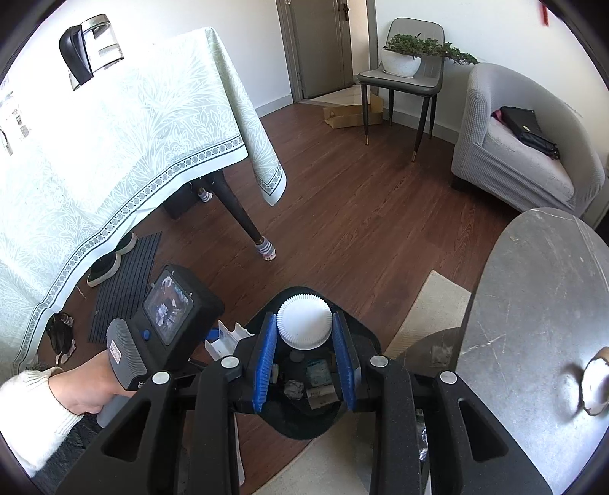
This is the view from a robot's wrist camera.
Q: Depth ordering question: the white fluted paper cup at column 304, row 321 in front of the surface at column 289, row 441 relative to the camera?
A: yes
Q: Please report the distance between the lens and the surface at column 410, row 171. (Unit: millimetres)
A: approx. 1040 millimetres
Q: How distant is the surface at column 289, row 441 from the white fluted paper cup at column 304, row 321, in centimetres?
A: approx. 57.7 centimetres
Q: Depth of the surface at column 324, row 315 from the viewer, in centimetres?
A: approx. 11.4 centimetres
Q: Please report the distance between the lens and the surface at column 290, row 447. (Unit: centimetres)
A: approx. 45.8 centimetres
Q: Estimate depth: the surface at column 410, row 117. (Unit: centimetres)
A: approx. 129.1 centimetres
